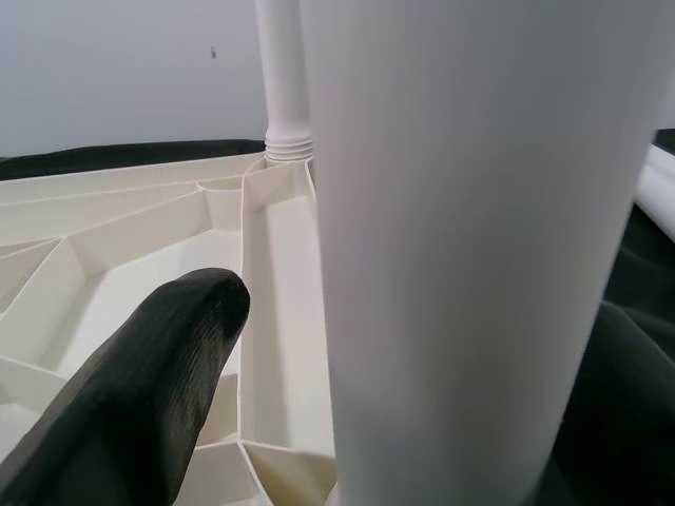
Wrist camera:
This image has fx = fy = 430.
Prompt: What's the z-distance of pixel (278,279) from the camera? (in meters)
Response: 0.240 meters

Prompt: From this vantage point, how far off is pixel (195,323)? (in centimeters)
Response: 7.1 centimeters

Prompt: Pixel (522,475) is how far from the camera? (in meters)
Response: 0.064 meters

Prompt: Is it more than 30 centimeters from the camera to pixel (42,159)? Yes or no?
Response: Yes

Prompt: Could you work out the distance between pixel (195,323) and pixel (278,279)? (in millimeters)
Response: 170 millimeters

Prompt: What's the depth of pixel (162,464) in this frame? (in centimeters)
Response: 6.0 centimeters

